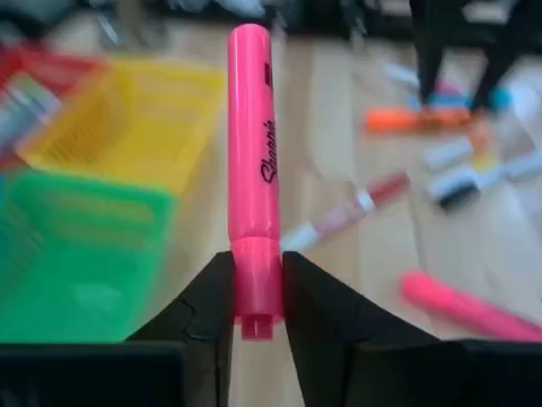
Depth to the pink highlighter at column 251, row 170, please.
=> Roughly 11.6 cm.
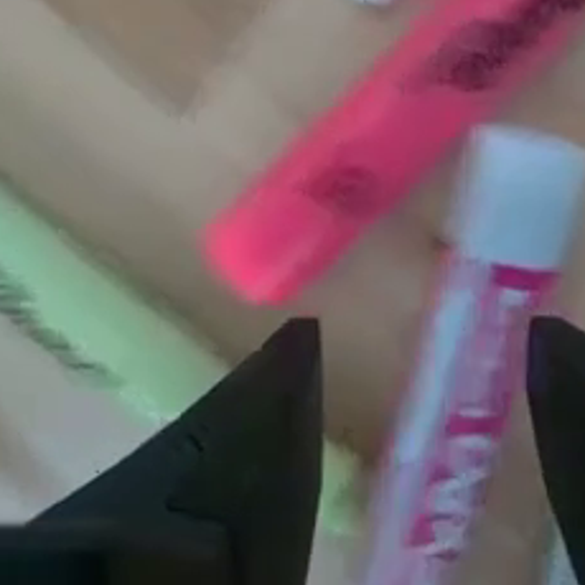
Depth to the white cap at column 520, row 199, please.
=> Roughly 11.9 cm.
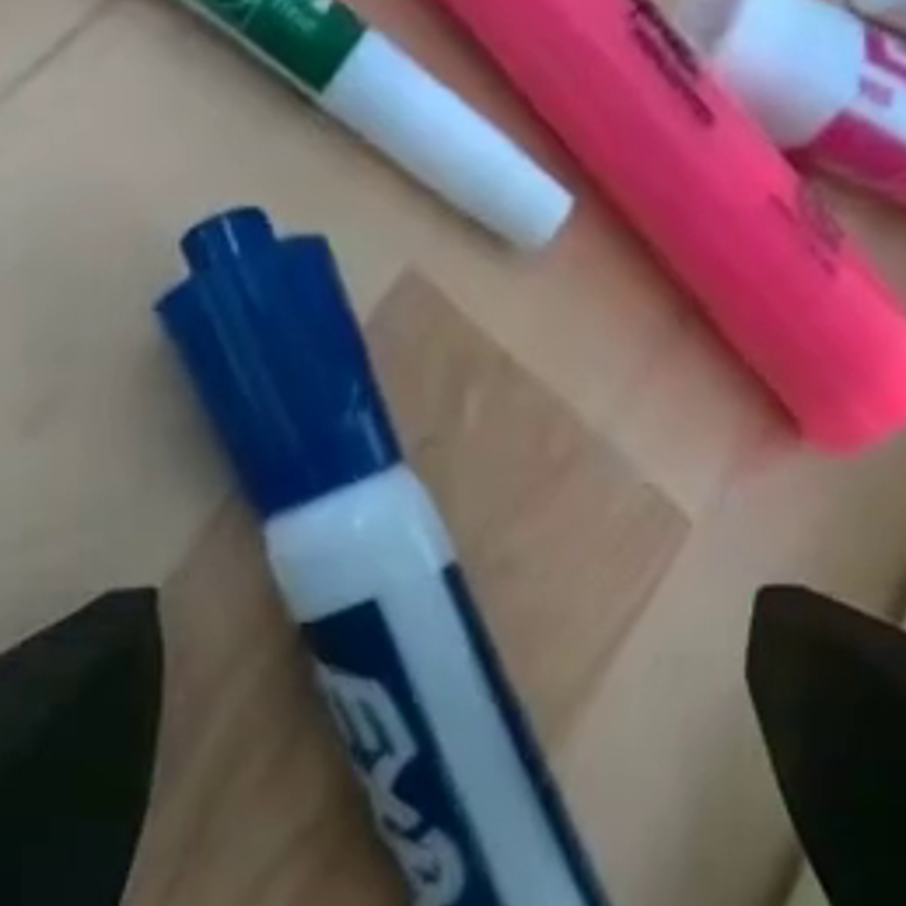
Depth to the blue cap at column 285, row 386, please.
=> Roughly 10.0 cm.
